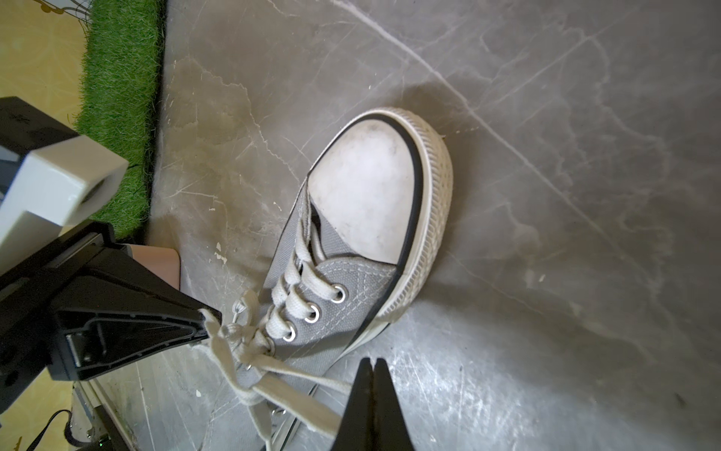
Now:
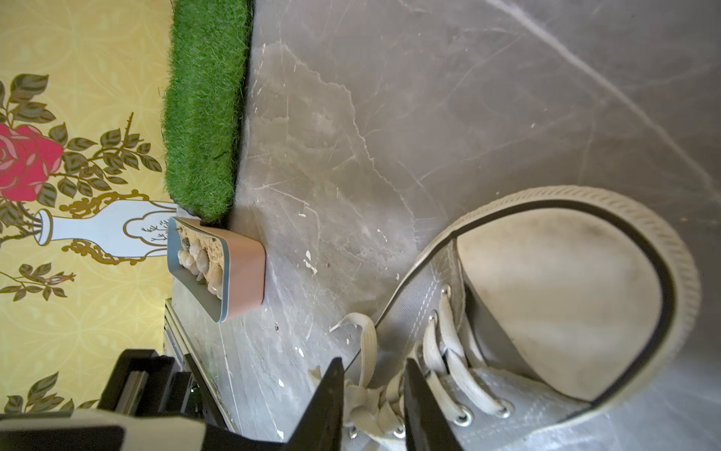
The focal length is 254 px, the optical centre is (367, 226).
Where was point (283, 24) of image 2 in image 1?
[191, 41]
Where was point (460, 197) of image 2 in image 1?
hidden
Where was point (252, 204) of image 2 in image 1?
[167, 213]
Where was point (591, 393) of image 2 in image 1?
[392, 255]
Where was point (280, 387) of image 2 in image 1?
[197, 398]
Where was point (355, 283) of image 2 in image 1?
[258, 259]
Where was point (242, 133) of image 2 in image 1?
[156, 146]
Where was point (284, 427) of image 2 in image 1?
[200, 443]
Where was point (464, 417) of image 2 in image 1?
[313, 313]
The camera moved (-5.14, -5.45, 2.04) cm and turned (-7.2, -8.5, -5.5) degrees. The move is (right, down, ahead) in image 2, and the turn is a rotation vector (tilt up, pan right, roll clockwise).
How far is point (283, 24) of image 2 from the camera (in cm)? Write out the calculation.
Same point in image 1: (191, 41)
Lens distortion: small, but non-square pixels can throw off triangulation
Depth by eye ≈ 28.4 cm
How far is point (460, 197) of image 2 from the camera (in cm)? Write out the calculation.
Same point in image 1: hidden, so can't triangulate
Depth by eye ≈ 15.4 cm
